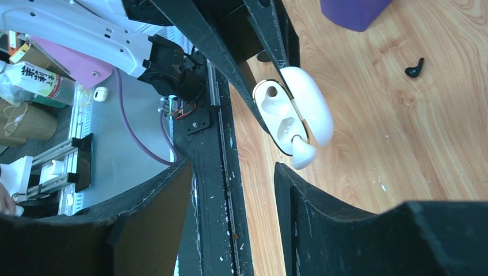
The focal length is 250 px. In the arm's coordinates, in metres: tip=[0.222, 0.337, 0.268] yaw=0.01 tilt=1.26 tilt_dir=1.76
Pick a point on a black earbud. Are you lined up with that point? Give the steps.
Black earbud: pixel (412, 71)
Going straight down, the gripper lands at: (322, 198)
Error right in the picture ~ 0.141 m
Error up in the picture ~ 0.161 m
Picture right, in the arm's axes = (cos(yaw), sin(yaw)) = (cos(0.01), sin(0.01)) = (1.000, 0.010)
Picture up, in the arm's axes = (-sin(yaw), cos(yaw)) = (-0.010, 1.000)
Move = error right * picture right + error up * picture up = 0.141 * (1.000, 0.010) + 0.161 * (-0.010, 1.000) = (0.139, 0.162) m
New position = tip + move = (0.222, 0.337) + (0.139, 0.162) = (0.361, 0.499) m
Length of the move = sqrt(0.139**2 + 0.162**2) = 0.213 m
Lined up (within 0.02 m)? 0.213 >= 0.02, so no
